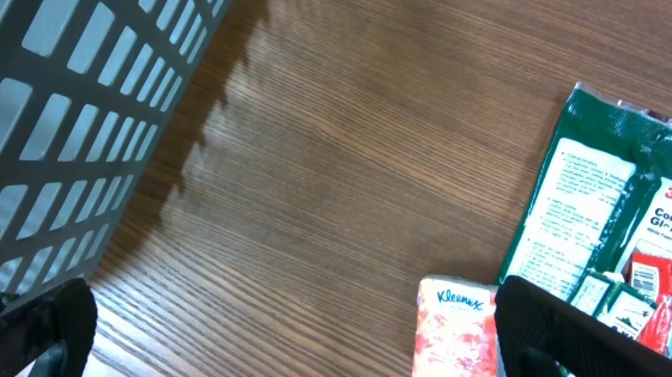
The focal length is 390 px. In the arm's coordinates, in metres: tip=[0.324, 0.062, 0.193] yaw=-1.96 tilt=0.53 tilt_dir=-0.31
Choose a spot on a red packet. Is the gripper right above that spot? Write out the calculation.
Red packet: at (654, 269)
Spot straight below the gripper: (308, 226)
Offset right in the image ≈ 0.241 m
Offset up in the image ≈ -0.026 m
Image right, in the arm's axes = (cos(yaw), sin(yaw)) = (cos(-1.96), sin(-1.96)) = (-0.379, -0.925)
Image up, in the arm's axes = (-sin(yaw), cos(yaw)) = (0.925, -0.379)
Move = offset right * image right + offset up * image up = 0.241 * (-0.379, -0.925) + (-0.026) * (0.925, -0.379) = (-0.115, -0.213) m
Target = tip + move = (0.324, 0.062) + (-0.115, -0.213) = (0.209, -0.151) m
Length of the move = sqrt((-0.115)^2 + (-0.213)^2) = 0.242 m
Lined up (within 0.02 m)? 0.242 >= 0.02, so no
